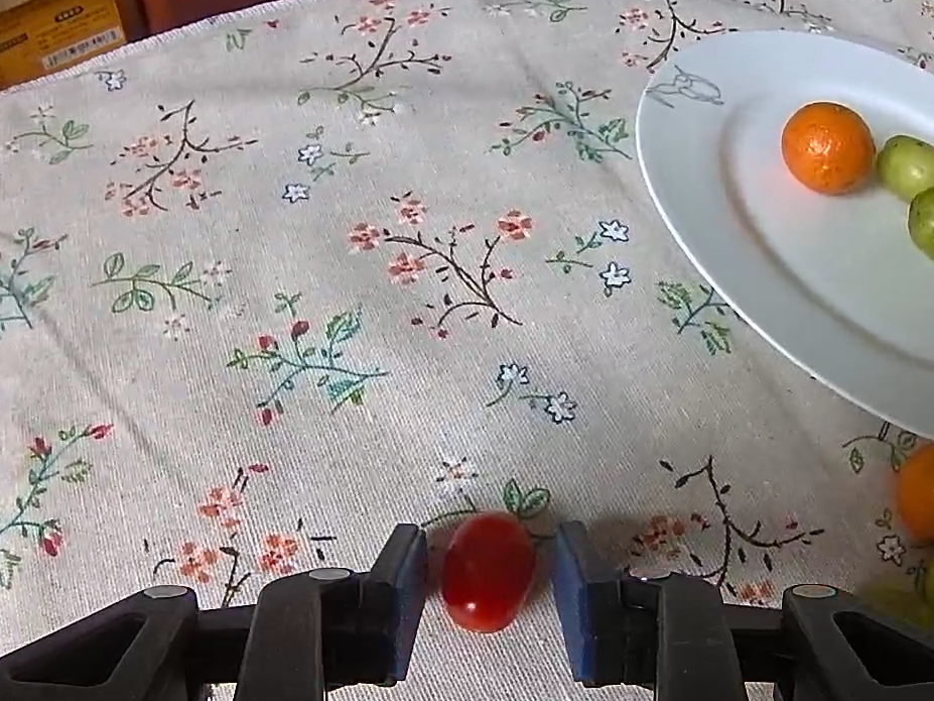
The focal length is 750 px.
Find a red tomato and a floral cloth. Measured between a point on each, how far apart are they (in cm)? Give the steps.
Red tomato: at (488, 570), depth ≈ 15.3 cm
Floral cloth: at (291, 270), depth ≈ 21.5 cm
Difference across the image ≈ 9.1 cm
Depth difference = 21.5 - 15.3 = 6.2 cm
Distance = √(difference across the image² + depth difference²) = √(9.1² + 6.2²) = 11.0 cm
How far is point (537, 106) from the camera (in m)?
0.26
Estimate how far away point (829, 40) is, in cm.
28.6
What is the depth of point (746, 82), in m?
0.27
